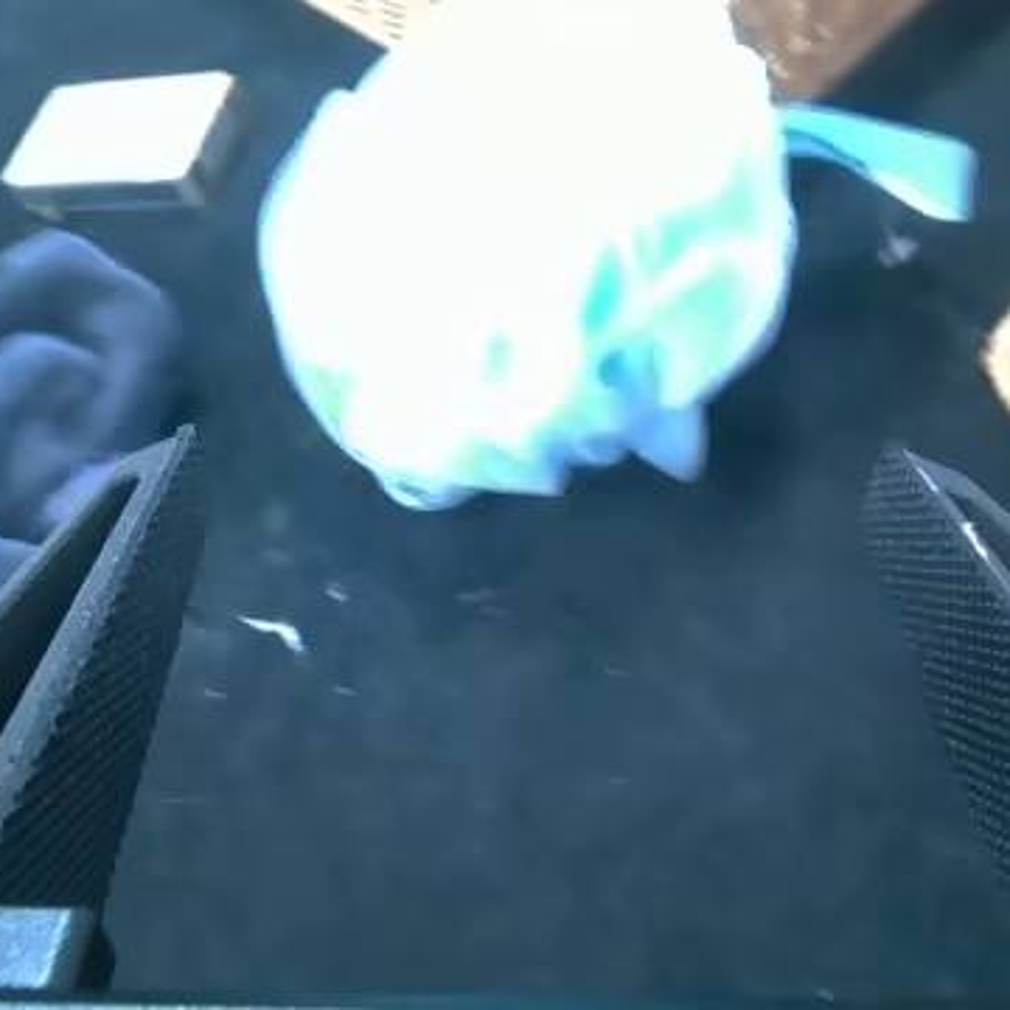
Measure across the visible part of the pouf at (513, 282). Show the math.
Actual size ≈ 14.3 cm
Opposite edges: (344, 447), (751, 53)
Apparent size = √((751 - 344)² + (447 - 53)²) = 566 px
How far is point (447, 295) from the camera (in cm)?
21.7
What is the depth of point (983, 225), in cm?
27.1
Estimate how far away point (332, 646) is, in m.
0.265
